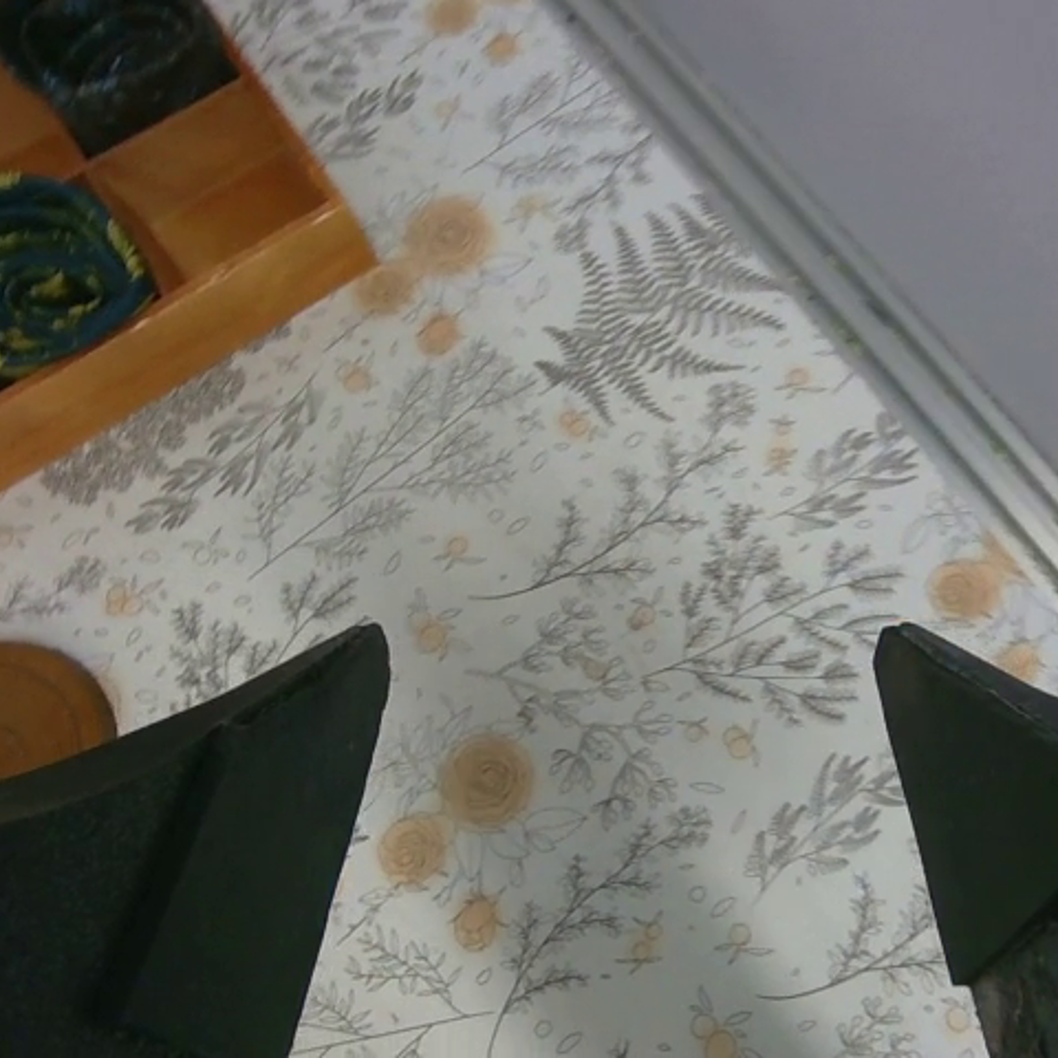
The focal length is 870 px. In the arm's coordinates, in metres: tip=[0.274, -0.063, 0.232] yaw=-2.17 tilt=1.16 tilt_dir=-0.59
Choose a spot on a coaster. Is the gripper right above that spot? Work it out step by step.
Coaster: at (7, 706)
Going straight down, the gripper lands at: (651, 734)
Gap right in the image ≈ -0.276 m
Gap up in the image ≈ 0.012 m
Image right, in the arm's axes = (cos(yaw), sin(yaw)) = (cos(-2.17), sin(-2.17)) = (-0.564, -0.826)
Image up, in the arm's axes = (-sin(yaw), cos(yaw)) = (0.826, -0.564)
Move = gap right × image right + gap up × image up = -0.276 × (-0.564, -0.826) + 0.012 × (0.826, -0.564) = (0.166, 0.221) m
New position = tip + move = (0.274, -0.063) + (0.166, 0.221) = (0.440, 0.158) m
Distance to move = √(0.166² + 0.221²) = 0.276 m
Lined up (within 0.02 m)? 0.276 ≥ 0.02, so no
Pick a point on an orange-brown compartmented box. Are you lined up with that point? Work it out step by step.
Orange-brown compartmented box: at (223, 208)
Going straight down, the gripper lands at: (651, 734)
Gap right in the image ≈ -0.214 m
Gap up in the image ≈ 0.261 m
Image right, in the arm's axes = (cos(yaw), sin(yaw)) = (cos(-2.17), sin(-2.17)) = (-0.564, -0.826)
Image up, in the arm's axes = (-sin(yaw), cos(yaw)) = (0.826, -0.564)
Move = gap right × image right + gap up × image up = -0.214 × (-0.564, -0.826) + 0.261 × (0.826, -0.564) = (0.336, 0.030) m
New position = tip + move = (0.274, -0.063) + (0.336, 0.030) = (0.610, -0.033) m
Distance to move = √(0.336² + 0.030²) = 0.337 m
Lined up (within 0.02 m)? 0.337 ≥ 0.02, so no
